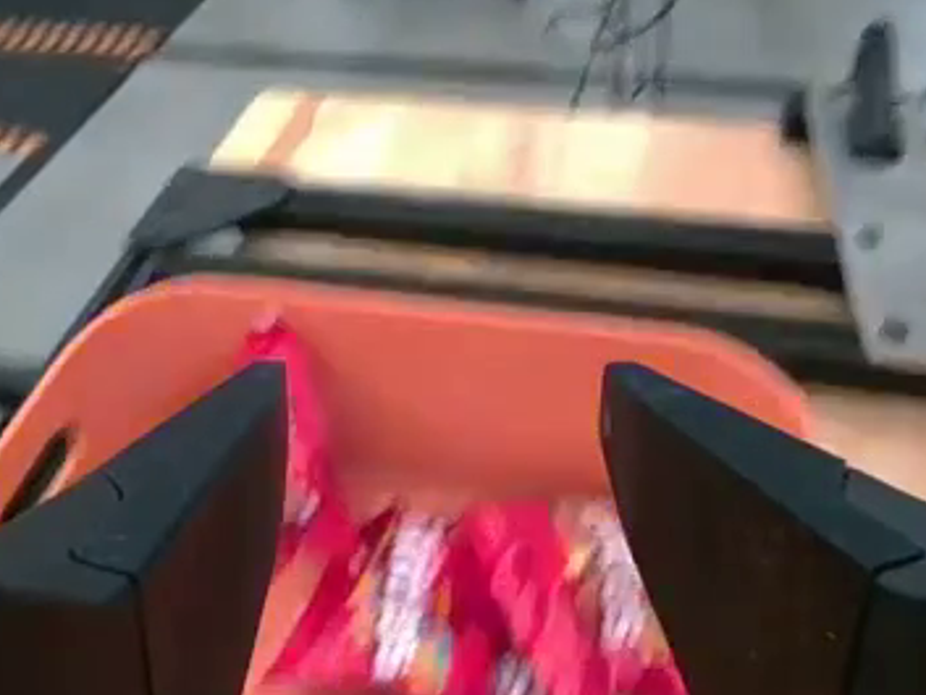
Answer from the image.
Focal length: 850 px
After a 20 cm push forward along its pointing axis, is the end effector still shy of the orange bin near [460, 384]? True or false? false
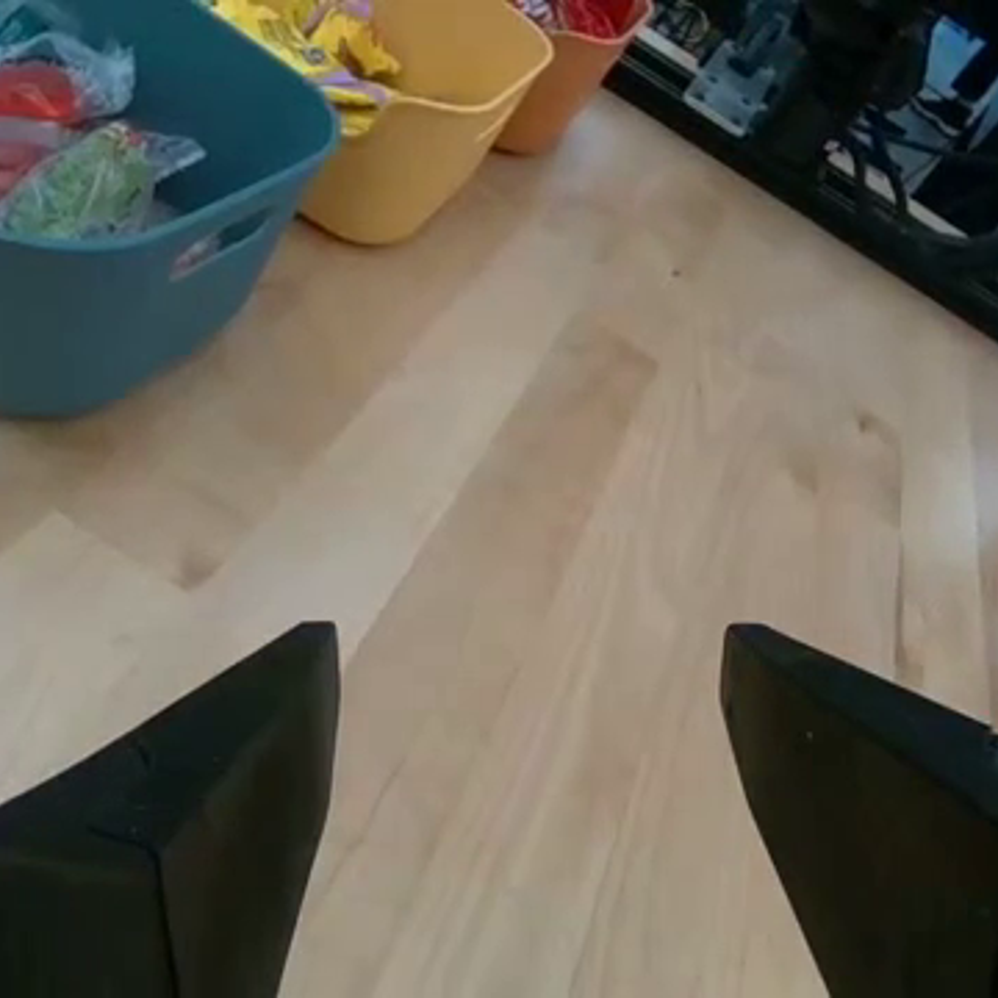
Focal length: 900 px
After a 30 cm push forward along its pointing axis, is the end effector still shy of the teal bin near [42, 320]? True or false? false
